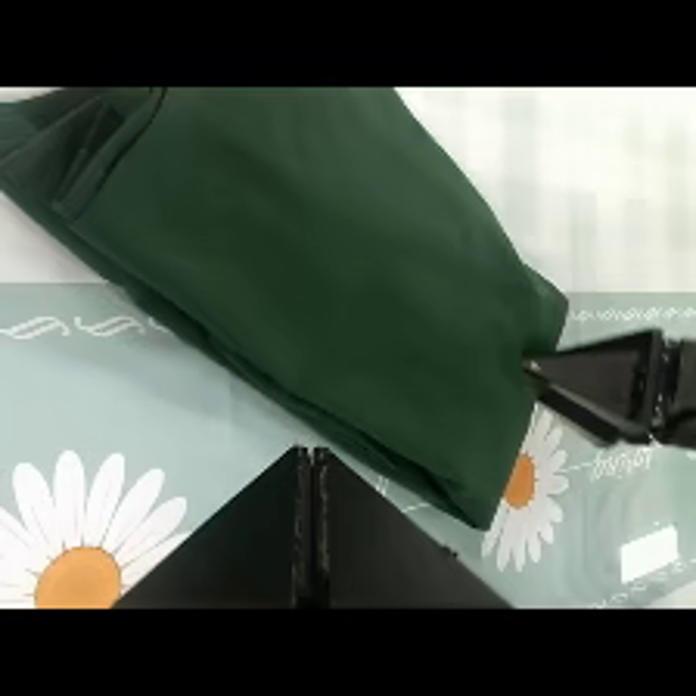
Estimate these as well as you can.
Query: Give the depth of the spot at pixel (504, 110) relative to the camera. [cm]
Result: 51.0 cm
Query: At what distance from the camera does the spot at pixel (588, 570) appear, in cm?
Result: 56.2 cm
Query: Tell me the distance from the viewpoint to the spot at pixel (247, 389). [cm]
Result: 37.5 cm
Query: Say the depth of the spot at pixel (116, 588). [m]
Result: 0.329 m
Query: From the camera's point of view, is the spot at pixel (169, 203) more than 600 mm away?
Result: No
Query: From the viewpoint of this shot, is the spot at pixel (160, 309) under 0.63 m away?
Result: Yes
